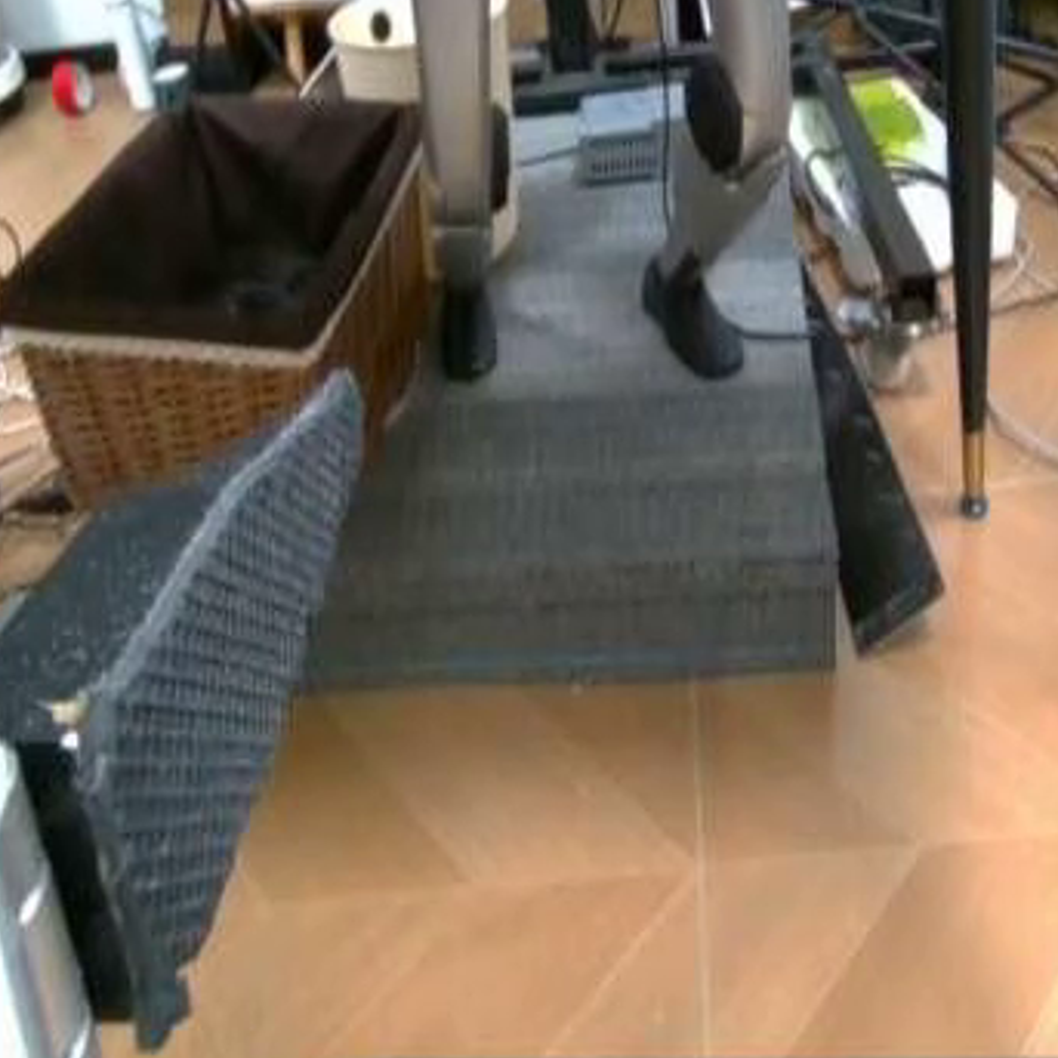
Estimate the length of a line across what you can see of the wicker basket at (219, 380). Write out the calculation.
Real size ≈ 46.4 cm
Edge pixels: (56, 450), (428, 291)
Apparent size = sqrt((428 - 56)^2 + (450 - 291)^2) = 405 px
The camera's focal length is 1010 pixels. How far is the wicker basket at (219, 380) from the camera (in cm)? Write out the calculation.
Depth = focal length * real size / apparent size = 1010 * 46.4 / 405 = 115.7 cm
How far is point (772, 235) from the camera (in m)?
1.567
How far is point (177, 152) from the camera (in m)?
1.328
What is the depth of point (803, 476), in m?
1.154
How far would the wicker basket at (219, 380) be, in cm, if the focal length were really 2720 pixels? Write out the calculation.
Depth = focal length * real size / apparent size = 2720 * 46.4 / 405 = 311.6 cm
